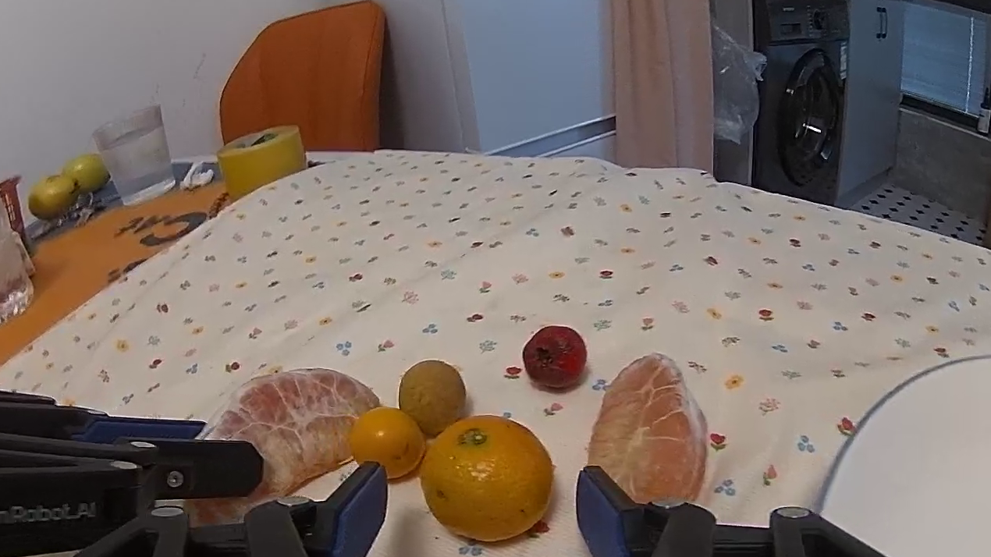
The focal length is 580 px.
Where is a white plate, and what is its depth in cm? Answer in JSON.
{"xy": [964, 477], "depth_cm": 13.4}
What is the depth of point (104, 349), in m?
0.275
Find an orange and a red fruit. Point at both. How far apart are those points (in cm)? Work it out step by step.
Orange: at (487, 474), depth ≈ 16.1 cm
Red fruit: at (556, 354), depth ≈ 22.0 cm
Offset across the image ≈ 4.2 cm
Depth offset = 22.0 − 16.1 = 5.9 cm
Distance = √(offset across the image² + depth offset²) = √(4.2² + 5.9²) = 7.2 cm
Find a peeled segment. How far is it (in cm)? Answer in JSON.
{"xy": [648, 439], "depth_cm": 17.6}
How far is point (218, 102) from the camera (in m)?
1.124
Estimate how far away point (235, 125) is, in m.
1.127
